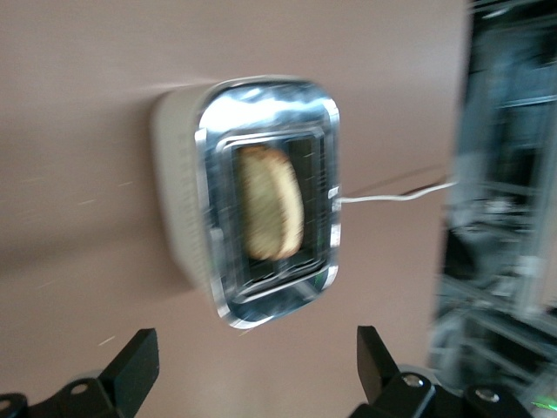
How far away from the viewer does the chrome-topped toaster seen at [178, 186] sit in inches?
About 13.9 inches

How far away from the viewer does the point at [81, 50] sit in inches?
About 14.2 inches

How far away from the viewer does the bread seen at [271, 215] sit in inches?
About 12.0 inches

